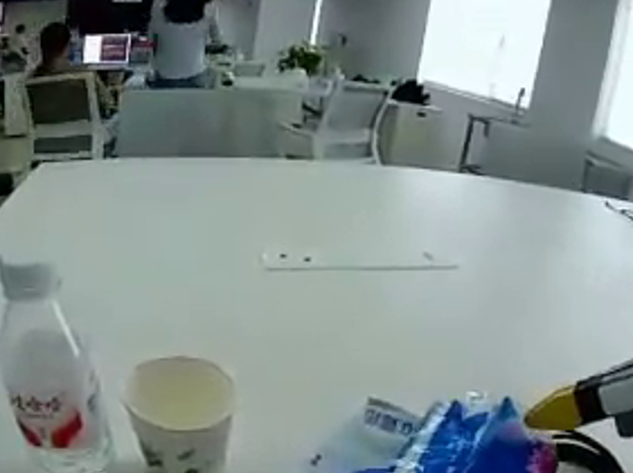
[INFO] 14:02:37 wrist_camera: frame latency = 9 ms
Is it the case that pixel (163, 311) is closer to the camera than pixel (102, 176)? Format: JSON
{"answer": true}

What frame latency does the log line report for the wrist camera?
The log line reports a frame latency of 9 ms.

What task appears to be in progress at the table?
A gripper appears to be reaching for or handling the blue plastic package.

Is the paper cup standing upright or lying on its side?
Standing upright

Is pixel (489, 61) located more distant from the camera compared to pixel (314, 147)? Format: JSON
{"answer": true}

In terms of distance from the camera, does pixel (584, 57) exceed the round white table located at (278, 210)? Format: JSON
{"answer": true}

From the camera, how far is the thin white strip located at (359, 260)? Answer in mm. Format: JSON
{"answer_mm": 672}

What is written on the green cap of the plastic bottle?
The cap of the bottle is white rather than green, and no writing can be made out on it.

